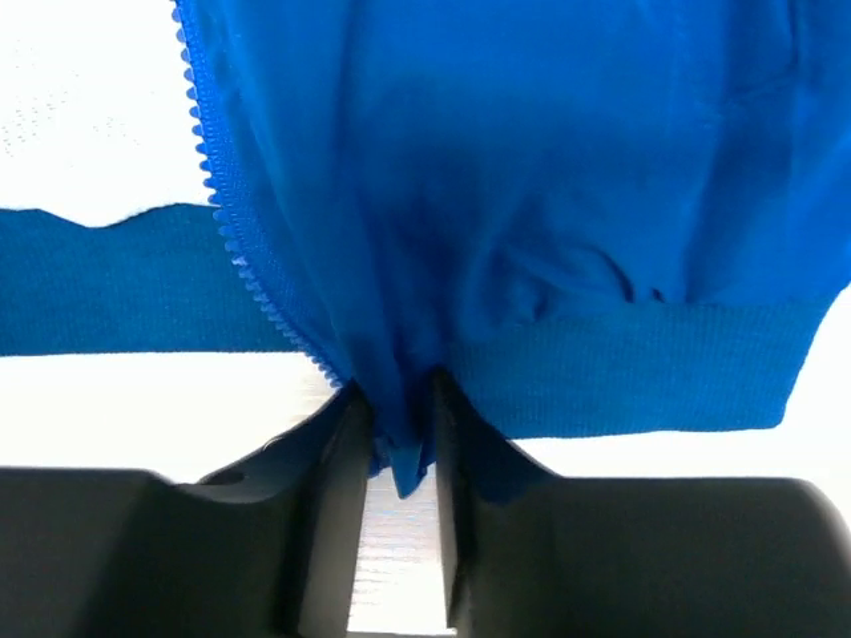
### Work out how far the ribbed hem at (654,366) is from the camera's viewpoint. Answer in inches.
5.4 in

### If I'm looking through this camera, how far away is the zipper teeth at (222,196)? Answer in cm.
11.4 cm

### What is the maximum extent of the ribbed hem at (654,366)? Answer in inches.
3.7 in

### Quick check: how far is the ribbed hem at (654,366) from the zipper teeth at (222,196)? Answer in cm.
11.4 cm

